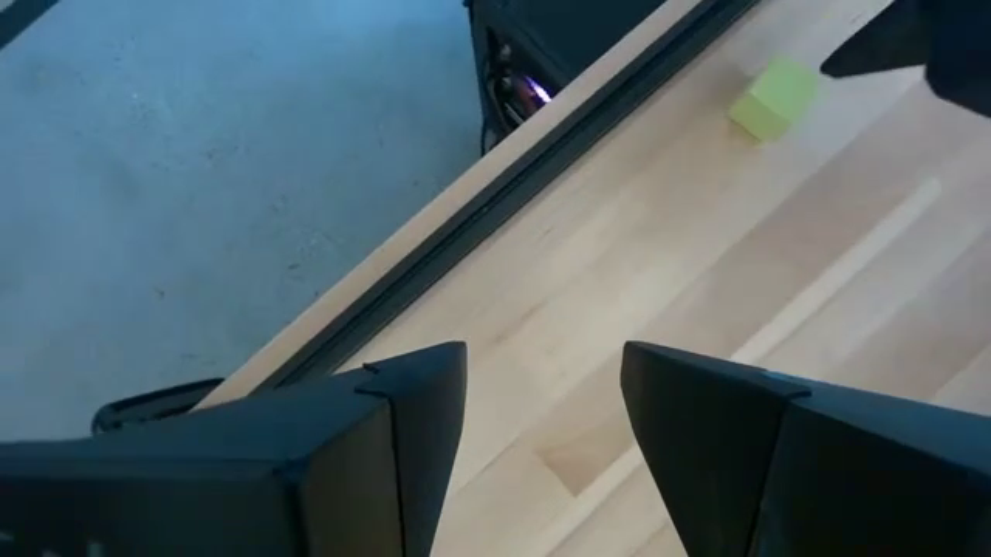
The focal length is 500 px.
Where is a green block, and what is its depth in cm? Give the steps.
Location: (768, 109)
Endpoints: (757, 80), (798, 118)
Span in the image = √((798 − 757)² + (118 − 80)²) = 56 px
True span ≈ 3.1 cm
Depth = focal length × true span ÷ span in the image = 500 × 3.1 ÷ 56 = 27.7 cm
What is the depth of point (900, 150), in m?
0.304
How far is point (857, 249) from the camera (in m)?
0.300
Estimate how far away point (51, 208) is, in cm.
118.2
